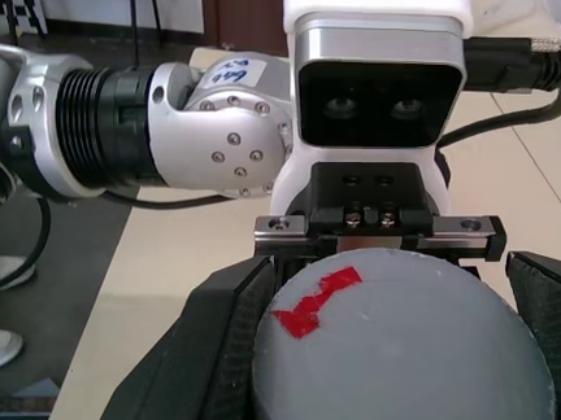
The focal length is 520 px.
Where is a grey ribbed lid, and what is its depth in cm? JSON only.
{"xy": [407, 415], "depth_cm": 7.1}
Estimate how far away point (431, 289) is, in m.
0.09
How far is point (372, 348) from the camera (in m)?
0.08
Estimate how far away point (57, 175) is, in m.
0.22
